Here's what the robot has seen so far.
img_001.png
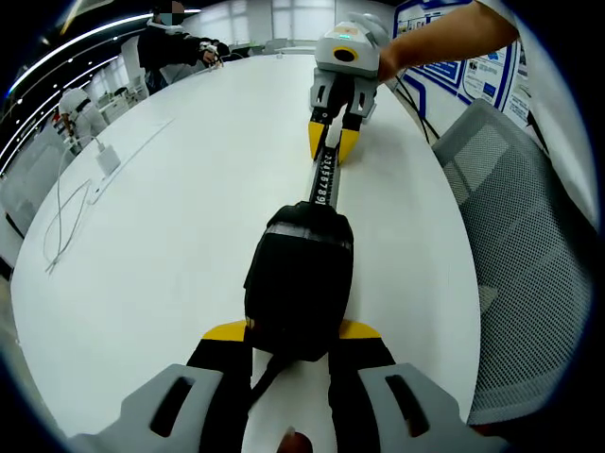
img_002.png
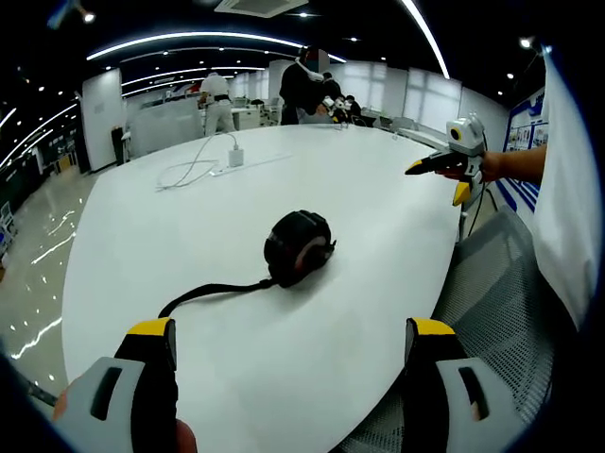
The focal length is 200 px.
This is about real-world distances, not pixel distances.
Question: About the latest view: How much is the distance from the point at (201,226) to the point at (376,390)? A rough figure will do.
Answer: Around 37 centimeters.

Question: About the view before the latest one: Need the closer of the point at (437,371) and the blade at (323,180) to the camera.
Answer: The point at (437,371).

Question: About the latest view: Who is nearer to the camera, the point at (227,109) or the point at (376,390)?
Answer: The point at (376,390).

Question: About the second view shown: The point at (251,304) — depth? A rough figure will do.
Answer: Around 23 centimeters.

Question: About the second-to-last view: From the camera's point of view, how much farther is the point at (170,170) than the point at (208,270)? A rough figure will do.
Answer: Around 8 centimeters.

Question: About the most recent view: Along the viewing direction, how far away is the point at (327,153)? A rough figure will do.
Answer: Around 74 centimeters.

